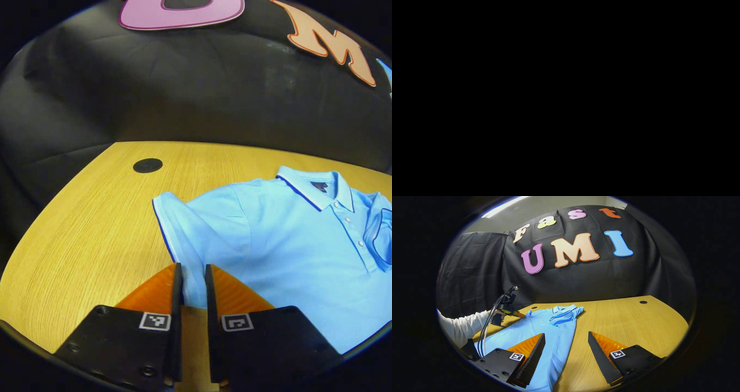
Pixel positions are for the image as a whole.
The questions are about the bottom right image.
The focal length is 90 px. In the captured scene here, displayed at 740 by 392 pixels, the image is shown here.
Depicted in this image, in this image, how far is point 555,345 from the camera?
0.738ft

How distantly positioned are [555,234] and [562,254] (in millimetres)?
247

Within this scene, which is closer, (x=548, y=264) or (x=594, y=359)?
(x=594, y=359)

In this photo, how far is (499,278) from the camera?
79.1cm

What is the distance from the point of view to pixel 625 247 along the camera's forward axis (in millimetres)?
428

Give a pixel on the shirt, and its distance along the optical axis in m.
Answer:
[552, 332], 0.309 m

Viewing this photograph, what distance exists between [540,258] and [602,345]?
0.79m

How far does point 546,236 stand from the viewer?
1.975 feet

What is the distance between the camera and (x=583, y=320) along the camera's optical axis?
0.36 metres

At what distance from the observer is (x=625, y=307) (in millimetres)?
392

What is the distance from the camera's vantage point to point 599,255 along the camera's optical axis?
535 mm

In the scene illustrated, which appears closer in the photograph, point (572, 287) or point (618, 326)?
point (618, 326)

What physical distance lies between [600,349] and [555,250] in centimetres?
75.3

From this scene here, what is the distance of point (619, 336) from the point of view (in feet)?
0.68

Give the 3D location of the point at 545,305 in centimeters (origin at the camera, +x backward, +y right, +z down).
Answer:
(-75.5, -18.4, 8.8)

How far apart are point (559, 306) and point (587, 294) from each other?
0.799ft

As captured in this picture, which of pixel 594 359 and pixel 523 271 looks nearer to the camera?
pixel 594 359

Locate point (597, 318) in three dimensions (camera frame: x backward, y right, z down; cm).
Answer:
(-35.6, 14.1, 11.2)
